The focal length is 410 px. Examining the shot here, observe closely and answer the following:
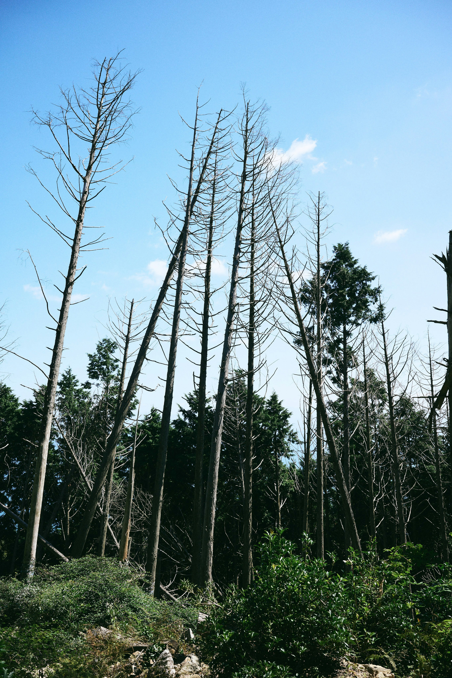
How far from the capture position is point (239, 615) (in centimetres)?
430

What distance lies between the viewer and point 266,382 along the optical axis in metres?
11.2

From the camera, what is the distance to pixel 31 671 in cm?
372

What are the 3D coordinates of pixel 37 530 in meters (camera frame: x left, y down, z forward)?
(3.48, 3.54, 7.66)

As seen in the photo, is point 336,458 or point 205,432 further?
point 205,432

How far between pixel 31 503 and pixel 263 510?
574 inches

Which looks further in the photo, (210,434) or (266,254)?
(210,434)

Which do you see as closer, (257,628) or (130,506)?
(257,628)

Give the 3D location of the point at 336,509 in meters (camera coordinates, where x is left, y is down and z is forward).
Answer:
(-5.68, 8.78, 21.25)

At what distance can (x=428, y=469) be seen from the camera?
20.3 m

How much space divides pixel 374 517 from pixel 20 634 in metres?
13.9

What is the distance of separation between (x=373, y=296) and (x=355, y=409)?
5062 mm

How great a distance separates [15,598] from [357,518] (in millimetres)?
19183

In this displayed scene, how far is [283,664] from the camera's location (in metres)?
3.85

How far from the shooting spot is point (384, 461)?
20703 millimetres

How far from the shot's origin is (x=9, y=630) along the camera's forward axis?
13.5 ft

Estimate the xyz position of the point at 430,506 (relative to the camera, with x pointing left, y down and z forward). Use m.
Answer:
(-10.19, 8.38, 20.67)

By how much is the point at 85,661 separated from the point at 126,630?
1562mm

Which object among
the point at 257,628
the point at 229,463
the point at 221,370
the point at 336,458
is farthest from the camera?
the point at 229,463

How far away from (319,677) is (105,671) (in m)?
2.35

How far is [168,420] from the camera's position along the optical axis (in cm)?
1055

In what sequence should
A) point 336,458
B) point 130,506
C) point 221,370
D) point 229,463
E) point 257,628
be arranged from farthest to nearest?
point 229,463 > point 130,506 > point 221,370 > point 336,458 > point 257,628

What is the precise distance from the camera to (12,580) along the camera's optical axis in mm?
6914
